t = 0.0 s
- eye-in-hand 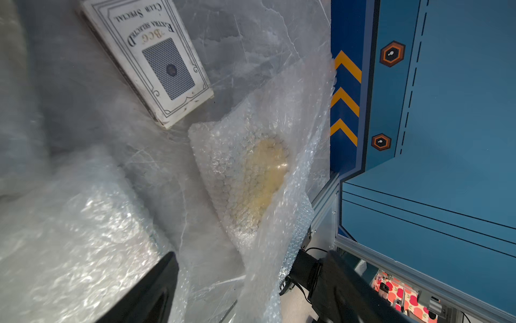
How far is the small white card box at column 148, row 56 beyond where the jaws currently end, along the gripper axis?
Approximately 10.1cm
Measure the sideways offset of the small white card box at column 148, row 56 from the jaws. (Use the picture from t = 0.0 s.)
Left 8.3cm
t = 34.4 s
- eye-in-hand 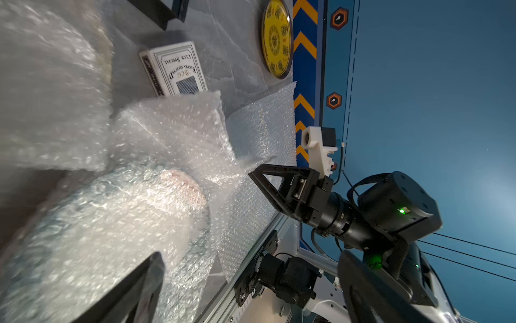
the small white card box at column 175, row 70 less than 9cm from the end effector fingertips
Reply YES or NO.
NO
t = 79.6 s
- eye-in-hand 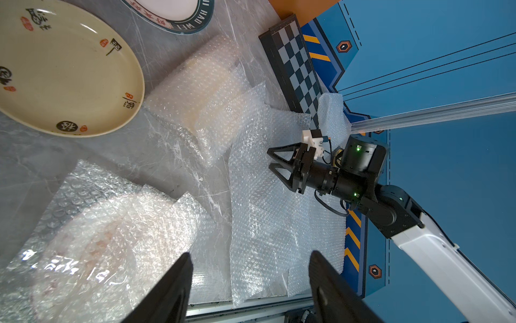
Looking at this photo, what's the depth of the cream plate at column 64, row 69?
Approximately 22.1cm
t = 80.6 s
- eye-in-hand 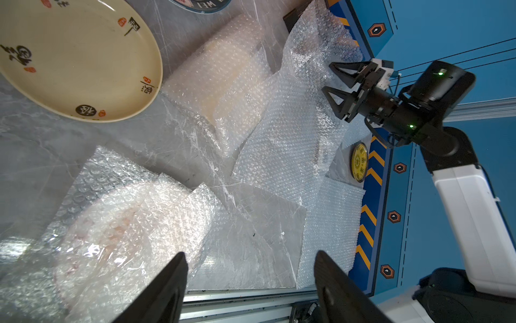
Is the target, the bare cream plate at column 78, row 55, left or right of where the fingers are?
Left
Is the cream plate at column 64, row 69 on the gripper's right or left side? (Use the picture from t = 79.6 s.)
Left
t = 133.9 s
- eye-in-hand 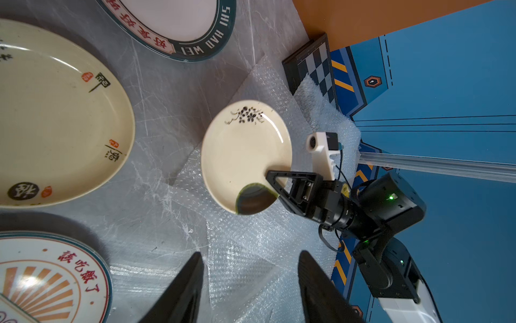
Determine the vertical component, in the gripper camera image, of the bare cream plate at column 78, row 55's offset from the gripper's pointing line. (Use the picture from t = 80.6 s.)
Up 9.4cm
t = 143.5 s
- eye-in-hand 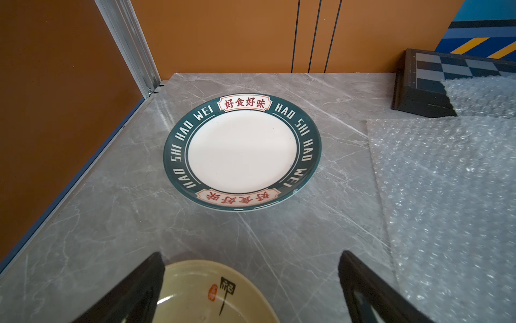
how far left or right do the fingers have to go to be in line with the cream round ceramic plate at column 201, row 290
Left 4.1cm
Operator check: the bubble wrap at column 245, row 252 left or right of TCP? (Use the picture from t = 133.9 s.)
Left
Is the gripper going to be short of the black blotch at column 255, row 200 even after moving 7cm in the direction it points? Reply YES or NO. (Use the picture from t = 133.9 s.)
YES
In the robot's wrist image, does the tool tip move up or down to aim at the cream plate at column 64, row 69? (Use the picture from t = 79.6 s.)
Up
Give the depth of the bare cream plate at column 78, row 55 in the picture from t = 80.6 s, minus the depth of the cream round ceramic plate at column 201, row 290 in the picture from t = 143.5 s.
6.6cm
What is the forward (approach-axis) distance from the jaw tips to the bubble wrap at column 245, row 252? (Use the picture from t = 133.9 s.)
Approximately 19.7cm
